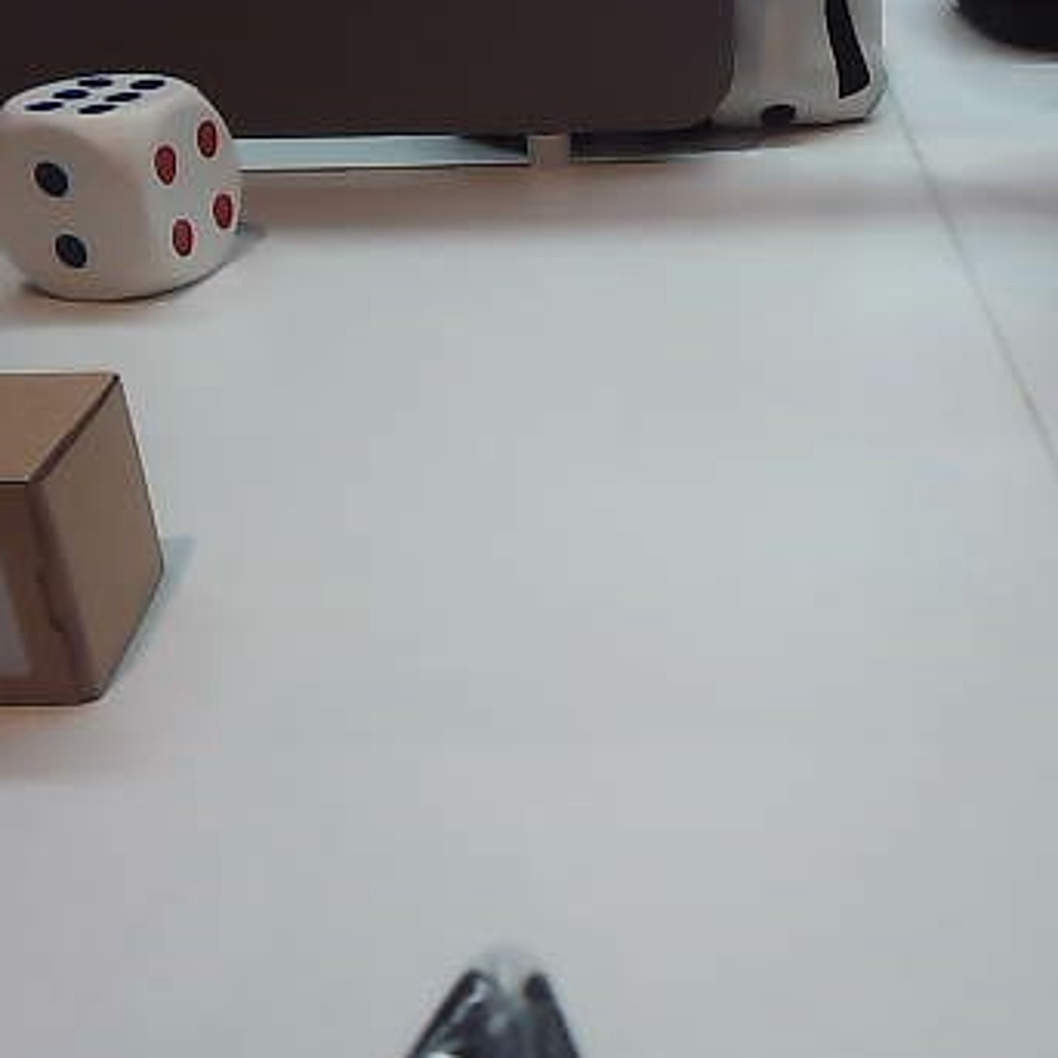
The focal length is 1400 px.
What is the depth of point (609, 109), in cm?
75.9
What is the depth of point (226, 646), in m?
0.393
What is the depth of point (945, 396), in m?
0.513
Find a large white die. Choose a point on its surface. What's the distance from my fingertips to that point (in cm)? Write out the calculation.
Where the fingertips would meet: pixel (503, 976), depth ≈ 9.6 cm
Large white die: pixel (112, 171), depth ≈ 58.8 cm
Ahead = object depth - fingertip depth = 58.8 - 9.6 = 49.2 cm
Right of the fingertips ≈ -20.9 cm
Down from the fingertips ≈ -14.6 cm
Distance = √(ahead² + right² + down²) = √(49.2² + (-20.9)² + (-14.6)²) = 55.4 cm
